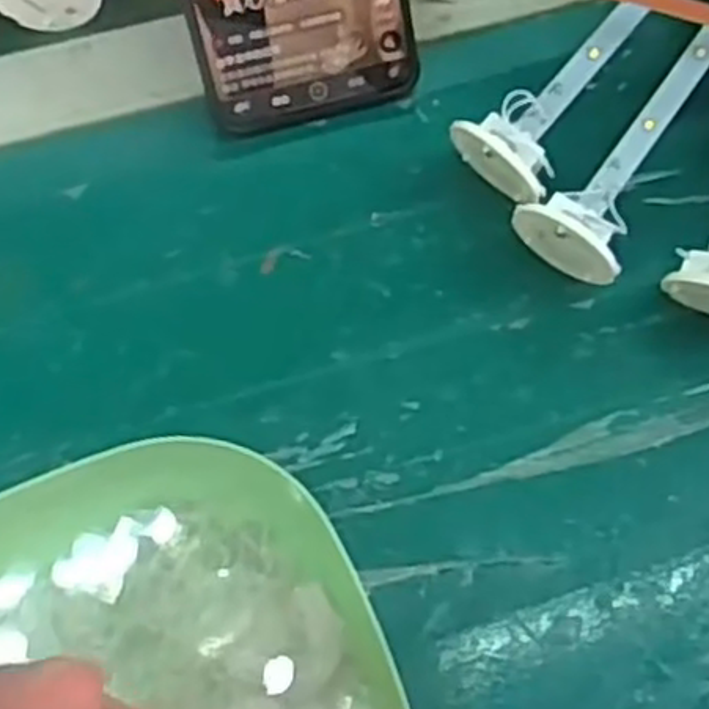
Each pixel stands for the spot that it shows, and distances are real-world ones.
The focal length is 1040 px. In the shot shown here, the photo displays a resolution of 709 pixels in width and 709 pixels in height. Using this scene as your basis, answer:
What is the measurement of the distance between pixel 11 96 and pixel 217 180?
0.085m

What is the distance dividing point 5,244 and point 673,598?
0.247 metres

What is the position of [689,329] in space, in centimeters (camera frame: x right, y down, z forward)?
(11.5, -0.9, 35.1)

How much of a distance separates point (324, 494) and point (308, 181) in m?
0.112

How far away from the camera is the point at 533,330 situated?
350 millimetres

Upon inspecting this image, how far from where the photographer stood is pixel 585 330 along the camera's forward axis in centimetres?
35.2

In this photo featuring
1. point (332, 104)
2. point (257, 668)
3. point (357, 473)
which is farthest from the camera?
point (332, 104)

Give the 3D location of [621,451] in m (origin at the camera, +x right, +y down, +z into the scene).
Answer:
(0.087, 0.031, 0.337)

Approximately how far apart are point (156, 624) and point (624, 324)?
0.179m

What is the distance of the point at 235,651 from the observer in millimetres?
306

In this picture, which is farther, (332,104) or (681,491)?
(332,104)

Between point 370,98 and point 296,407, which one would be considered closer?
point 296,407

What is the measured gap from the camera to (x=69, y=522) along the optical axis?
1.033 ft

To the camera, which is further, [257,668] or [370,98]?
[370,98]

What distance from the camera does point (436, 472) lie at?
1.098 feet

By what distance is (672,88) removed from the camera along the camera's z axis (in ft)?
1.148

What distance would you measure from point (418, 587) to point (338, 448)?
0.050 metres

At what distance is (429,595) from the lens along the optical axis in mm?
322

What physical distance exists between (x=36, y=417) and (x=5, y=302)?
4.1 centimetres

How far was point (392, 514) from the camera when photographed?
1.079ft

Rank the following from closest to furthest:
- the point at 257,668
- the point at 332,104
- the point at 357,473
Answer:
the point at 257,668, the point at 357,473, the point at 332,104

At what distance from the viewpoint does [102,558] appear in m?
0.316

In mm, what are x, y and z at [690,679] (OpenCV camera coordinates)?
(102, 98, 316)
